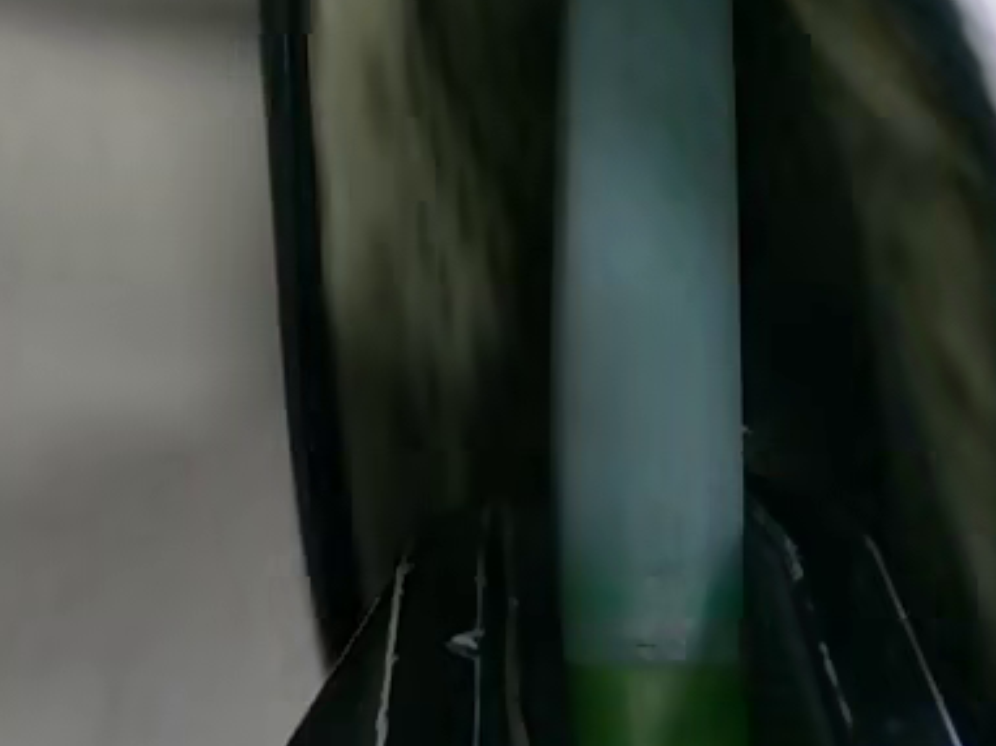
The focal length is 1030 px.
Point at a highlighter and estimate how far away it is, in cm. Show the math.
Position in the image: (642, 436)
Endpoints: (554, 440), (741, 431)
Span in the image = √((741 - 554)² + (440 - 431)²) = 187 px
True span ≈ 1.5 cm
Distance = focal length · true span / span in the image = 1030 · 1.5 / 187 = 8.3 cm
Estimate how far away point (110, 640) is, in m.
0.112
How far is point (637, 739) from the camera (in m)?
0.077
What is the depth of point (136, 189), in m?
0.109
